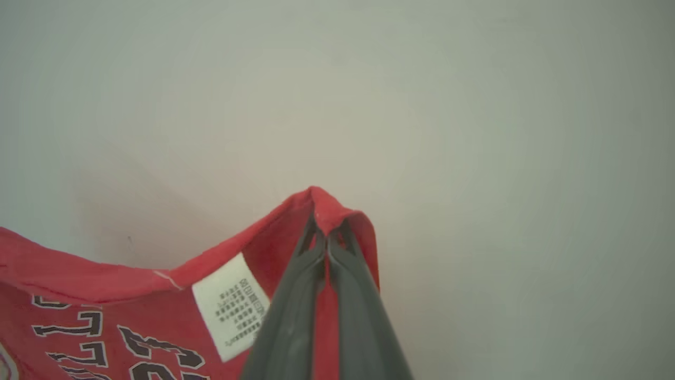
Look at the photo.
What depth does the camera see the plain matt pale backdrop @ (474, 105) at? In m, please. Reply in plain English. From where the picture was taken, the plain matt pale backdrop @ (474, 105) is about 0.224 m away.
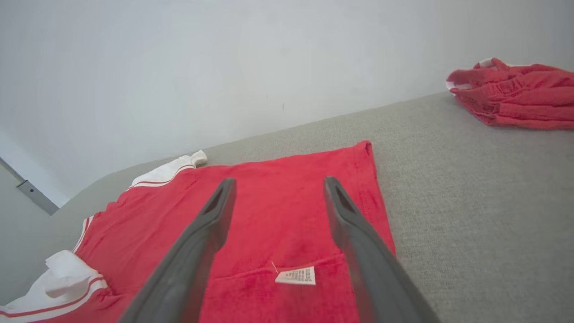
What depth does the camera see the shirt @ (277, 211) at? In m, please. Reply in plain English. From where the picture was taken, the shirt @ (277, 211) is about 0.236 m away.
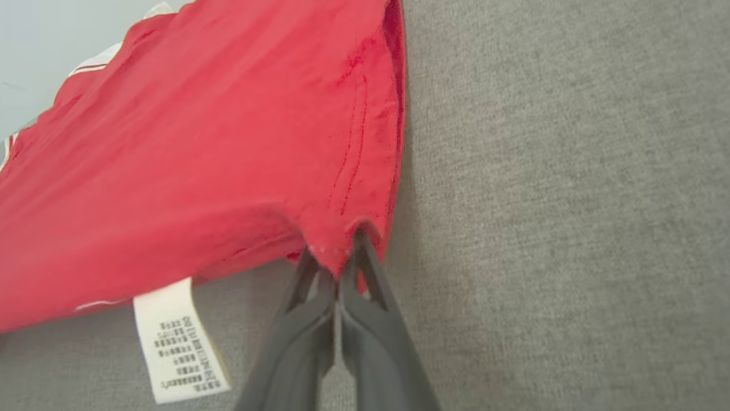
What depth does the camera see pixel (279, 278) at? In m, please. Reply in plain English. From where the picture was taken, pixel (279, 278) is about 0.162 m away.
